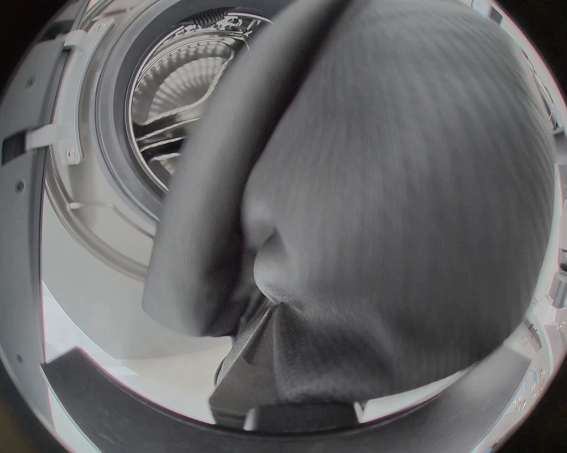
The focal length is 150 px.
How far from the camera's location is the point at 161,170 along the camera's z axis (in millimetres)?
317

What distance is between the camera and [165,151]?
0.299 m

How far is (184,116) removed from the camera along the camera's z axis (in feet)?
0.887

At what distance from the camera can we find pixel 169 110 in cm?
25.0

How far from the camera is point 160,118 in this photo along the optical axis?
248 millimetres

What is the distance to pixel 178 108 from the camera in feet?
0.840

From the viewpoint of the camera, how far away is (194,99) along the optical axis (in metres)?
0.260

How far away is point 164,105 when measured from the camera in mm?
238

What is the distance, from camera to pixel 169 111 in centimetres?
25.0
